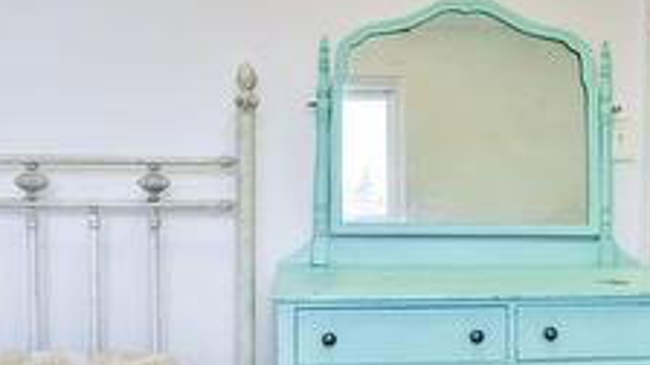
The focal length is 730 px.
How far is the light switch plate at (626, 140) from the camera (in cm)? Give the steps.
Endpoints: (623, 111), (623, 163)
Real span ≈ 15.3 cm
Span in the image = 163 − 111 = 52 px
Distance from the camera = focal length × real span / span in the image = 730 × 15.3 / 52 = 214.8 cm
